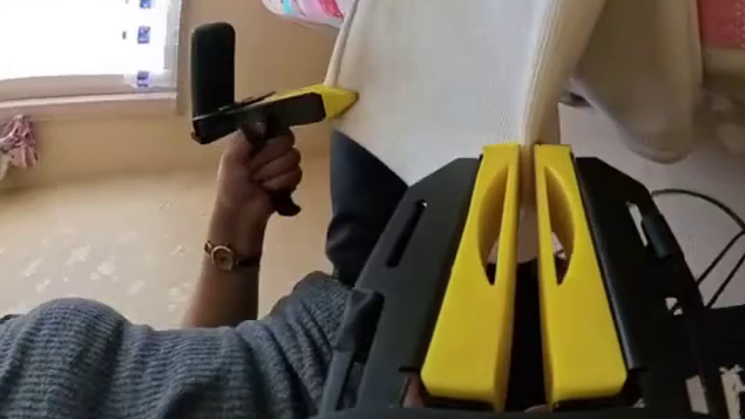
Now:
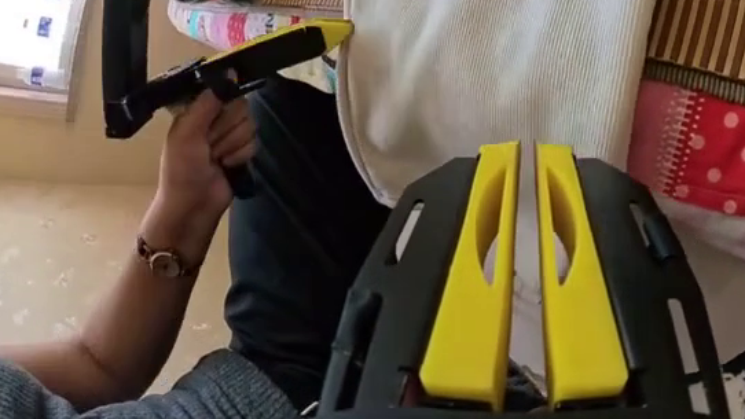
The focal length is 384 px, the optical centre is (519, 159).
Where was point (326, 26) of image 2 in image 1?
moved
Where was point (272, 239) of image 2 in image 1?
[368, 170]
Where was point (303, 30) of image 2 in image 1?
moved
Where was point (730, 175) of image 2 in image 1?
out of view
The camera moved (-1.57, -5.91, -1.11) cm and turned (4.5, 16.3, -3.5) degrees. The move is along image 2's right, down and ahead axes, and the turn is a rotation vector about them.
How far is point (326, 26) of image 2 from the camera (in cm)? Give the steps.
Match in image 1: it moved, so can't triangulate
Estimated depth ≈ 25.9 cm
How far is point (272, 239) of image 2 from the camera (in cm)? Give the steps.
Match in image 1: (368, 170)
Lens distortion: too large to triangulate
Estimated depth ≈ 37.4 cm
